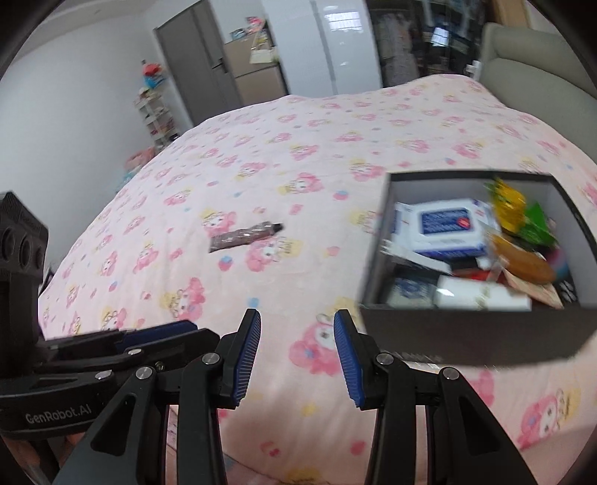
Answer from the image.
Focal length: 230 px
Q1. Depth reading at the point at (417, 299) in millimetres?
A1. roughly 233 mm

Q2. How far apart, point to point, are the filled box near (481, 338) and the blanket near (316, 149) in millimetres?
A2. roughly 579 mm

Q3. Can you tell how far the filled box near (481, 338) is from the camera in millimetres?
A3. roughly 141 mm

Q4. At what distance from the camera does the blanket near (316, 149) appear in millimetres?
A4. roughly 582 mm

Q5. Estimate depth: the point at (483, 321). Answer in millimetres.
A5. roughly 128 mm

Q6. Please compute the straight-line distance between the point at (200, 360) and the point at (483, 321). Answer in millimetres.
A6. roughly 188 mm

Q7. Does the camera see the point at (174, 413) at a greater distance than the point at (130, 313)? Return a boolean.
A7. false

Q8. Depth estimate for the point at (119, 228), please. Answer in millimetres.
A8. roughly 586 mm

